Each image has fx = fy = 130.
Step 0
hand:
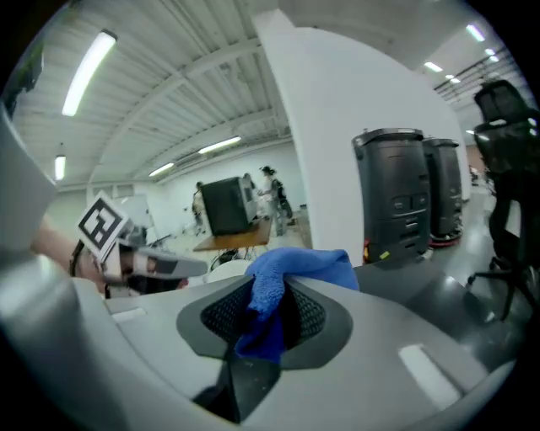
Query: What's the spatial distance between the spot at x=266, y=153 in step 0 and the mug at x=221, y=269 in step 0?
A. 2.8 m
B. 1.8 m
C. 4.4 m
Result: C
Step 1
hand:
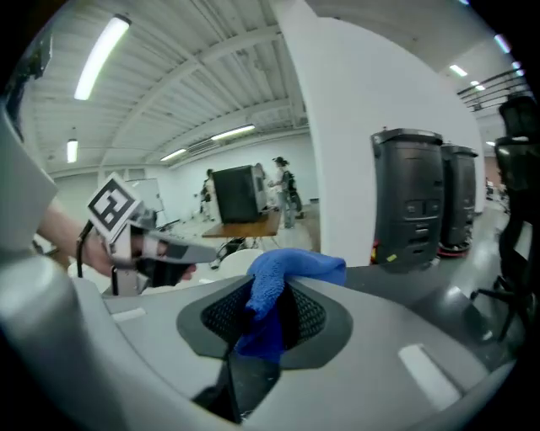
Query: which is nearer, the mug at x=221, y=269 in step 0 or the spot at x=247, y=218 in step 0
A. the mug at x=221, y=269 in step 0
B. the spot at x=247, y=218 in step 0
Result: A
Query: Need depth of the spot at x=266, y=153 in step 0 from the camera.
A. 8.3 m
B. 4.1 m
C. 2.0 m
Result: B
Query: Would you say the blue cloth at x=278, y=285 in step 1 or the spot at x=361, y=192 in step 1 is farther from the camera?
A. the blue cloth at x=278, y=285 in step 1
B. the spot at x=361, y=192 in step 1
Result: B
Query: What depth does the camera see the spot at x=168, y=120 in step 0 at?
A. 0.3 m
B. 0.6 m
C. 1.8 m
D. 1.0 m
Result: C
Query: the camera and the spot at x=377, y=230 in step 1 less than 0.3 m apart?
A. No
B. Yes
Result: A
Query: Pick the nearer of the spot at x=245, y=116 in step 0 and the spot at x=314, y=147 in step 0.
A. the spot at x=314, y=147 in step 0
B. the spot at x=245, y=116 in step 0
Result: A
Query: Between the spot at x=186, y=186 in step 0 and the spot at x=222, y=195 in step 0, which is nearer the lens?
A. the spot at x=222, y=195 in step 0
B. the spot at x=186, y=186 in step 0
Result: A
